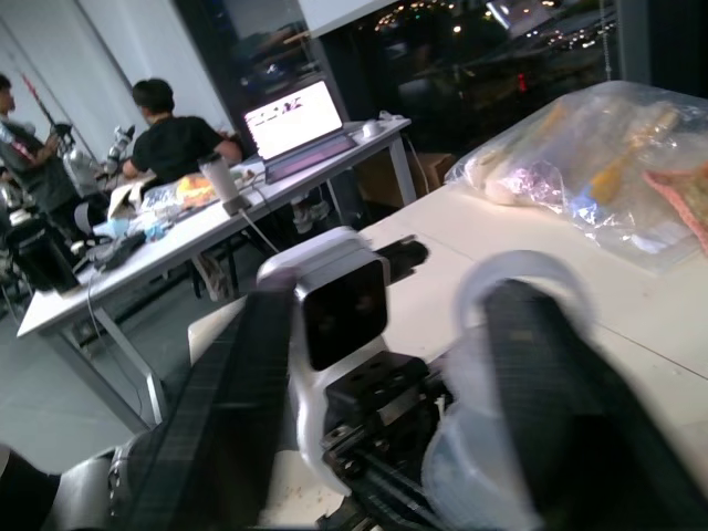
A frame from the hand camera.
Q: So how far away from us is the point at (269, 173) in this picture? Answer in a sentence.
A: The camera sees the point at (269, 173) at a depth of 1.57 m.
Q: How far back from the lens is the point at (127, 449)? Answer in a sentence.
A: The camera's distance to the point at (127, 449) comes out to 0.28 m.
Q: quick check: the point at (371, 254) or the point at (147, 233) closer to cam? Answer in a sentence.
A: Checking the point at (371, 254) against the point at (147, 233), the one with less depth is the point at (371, 254).
